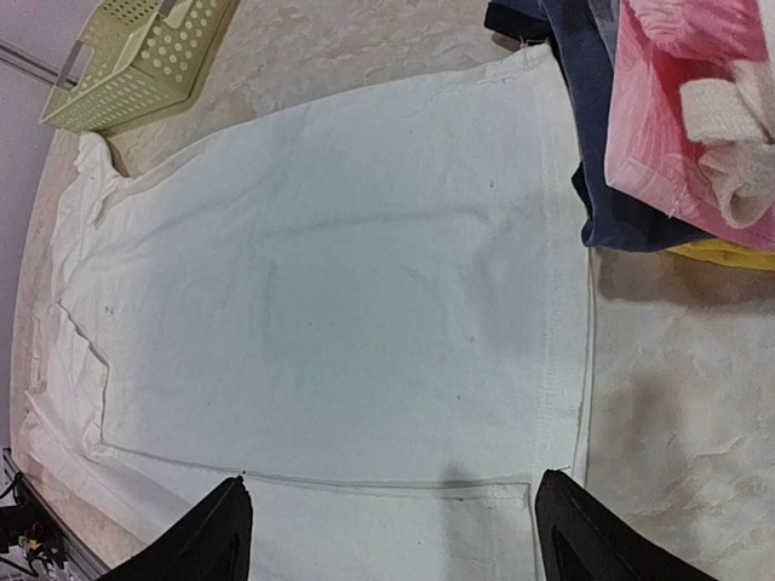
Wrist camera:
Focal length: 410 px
Question: How much do the fingers need to go left or right to get in line with the white cloth at <332, 305>?
Answer: Left by 35mm

Question: Tell me whether the jaws would still fall short of the white cloth at <332, 305> once pushed 270mm along their axis. Return a boolean.
Answer: False

